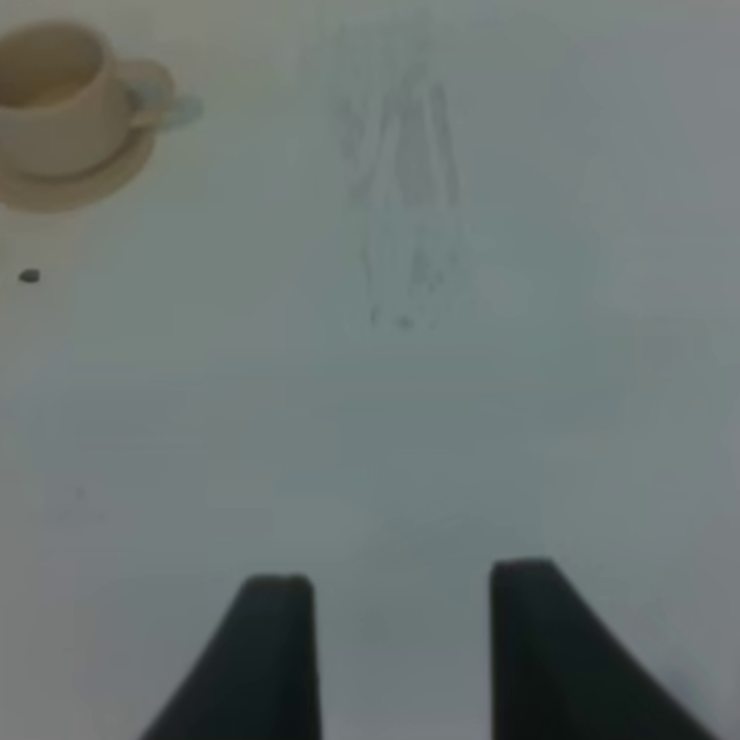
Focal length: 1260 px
What's the fingertip-to-target distance if the target is the cups @ (51, 95)?
The cups @ (51, 95) is 0.376 m away.
